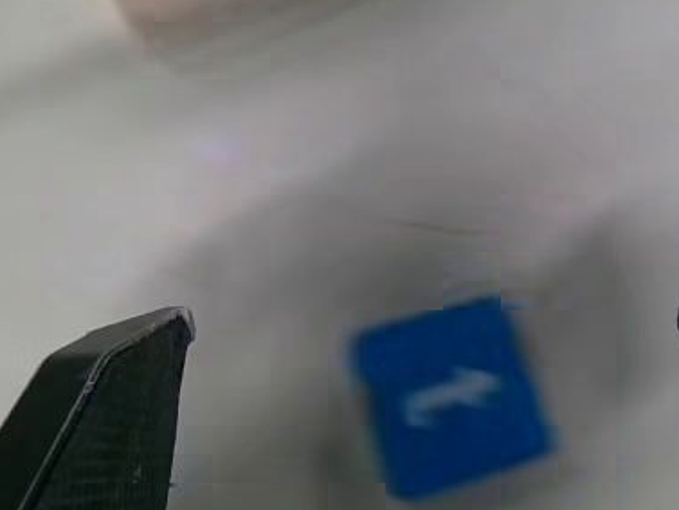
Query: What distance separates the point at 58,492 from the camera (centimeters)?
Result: About 6 centimeters.
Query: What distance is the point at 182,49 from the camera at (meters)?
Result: About 0.16 meters.
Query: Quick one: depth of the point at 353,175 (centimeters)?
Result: About 15 centimeters.
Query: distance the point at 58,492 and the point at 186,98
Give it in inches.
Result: About 4 inches.
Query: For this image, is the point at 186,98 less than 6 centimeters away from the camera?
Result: No.
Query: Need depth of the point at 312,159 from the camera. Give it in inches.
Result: About 6 inches.
